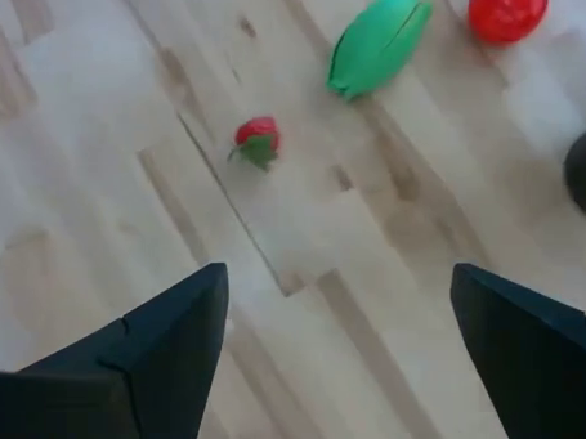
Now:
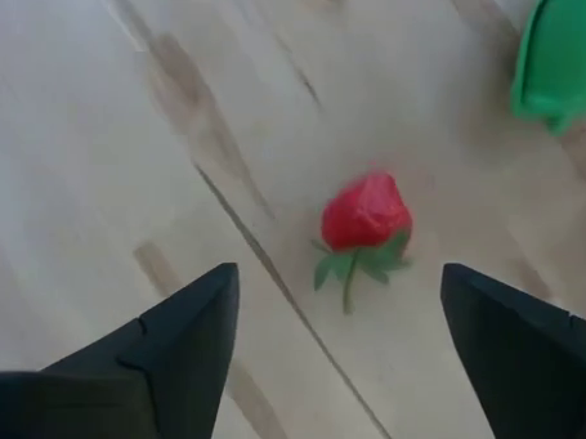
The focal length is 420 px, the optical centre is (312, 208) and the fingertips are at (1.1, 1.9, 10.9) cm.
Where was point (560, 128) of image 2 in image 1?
[346, 95]
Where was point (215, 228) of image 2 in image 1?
[182, 145]
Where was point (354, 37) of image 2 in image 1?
[260, 54]
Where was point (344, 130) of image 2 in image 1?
[252, 98]
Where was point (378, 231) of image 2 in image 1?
[258, 132]
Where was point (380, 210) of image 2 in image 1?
[261, 125]
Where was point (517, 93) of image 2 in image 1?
[327, 80]
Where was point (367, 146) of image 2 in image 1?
[263, 105]
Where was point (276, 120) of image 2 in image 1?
[219, 92]
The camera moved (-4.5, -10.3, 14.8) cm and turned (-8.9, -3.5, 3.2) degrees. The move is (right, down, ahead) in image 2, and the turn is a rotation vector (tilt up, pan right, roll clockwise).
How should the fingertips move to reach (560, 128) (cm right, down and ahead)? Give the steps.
In image 1: (346, 95)
Lens distortion: small
Corrected for the turn = (346, 95) rotated by (8.9, 3.5, -3.2) degrees = (366, 18)
Shift in x = 366 − 560 = -194 px
Pixels from centre = 366 − 312 = 54 px
Depth = (focal length × move right − pixels from centre × move ahead) / shift = (420 × (-4.5) − 54 × 14.8) / (-194) = (-1890 − 799.2) / (-194) = -2689.2 / (-194) = 13.9 cm
Right of the camera = (x − centre x) × depth / focal length = (560 − 312) × 13.9 / 420 = 8.2 cm
Down from the camera = (y − centre y) × depth / focal length = (128 − 208) × 13.9 / 420 = -2.6 cm
Offset = (right, down, depth) − fingertips = (8.2, -2.6, 13.9) − (1.1, 1.9, 10.9) = (7.1, -4.5, 3.0) cm
Between the fingers? no
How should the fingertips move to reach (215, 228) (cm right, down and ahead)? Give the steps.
In image 1: (182, 145)
Lens distortion: small
Corrected for the turn = (182, 145) rotated by (8.9, 3.5, -3.2) degrees = (200, 85)
Shift in y = 85 − 228 = -143 px
Pixels from centre = 85 − 208 = -123 px
Depth = (focal length × move down − pixels from centre × move ahead) / shift = (420 × (-10.3) − (-123) × 14.8) / (-143) = (-4326 − (-1820.4)) / (-143) = -2505.6 / (-143) = 17.5 cm
Right of the camera = (x − centre x) × depth / focal length = (215 − 312) × 17.5 / 420 = -4.0 cm
Down from the camera = (y − centre y) × depth / focal length = (228 − 208) × 17.5 / 420 = 0.8 cm
Offset = (right, down, depth) − fingertips = (-4.0, 0.8, 17.5) − (1.1, 1.9, 10.9) = (-5.1, -1.1, 6.6) cm
Between the fingers? no
